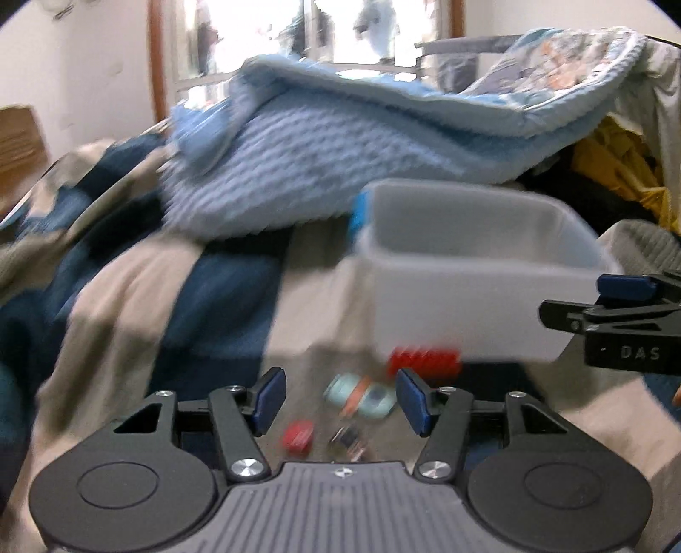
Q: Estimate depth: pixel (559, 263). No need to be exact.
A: 34cm
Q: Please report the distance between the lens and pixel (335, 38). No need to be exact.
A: 198cm
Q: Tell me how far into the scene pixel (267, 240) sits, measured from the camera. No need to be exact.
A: 41cm
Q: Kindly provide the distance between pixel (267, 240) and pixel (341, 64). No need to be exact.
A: 245cm
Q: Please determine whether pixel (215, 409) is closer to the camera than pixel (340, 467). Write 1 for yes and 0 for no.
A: 0
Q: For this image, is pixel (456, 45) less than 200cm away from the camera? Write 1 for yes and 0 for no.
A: 1
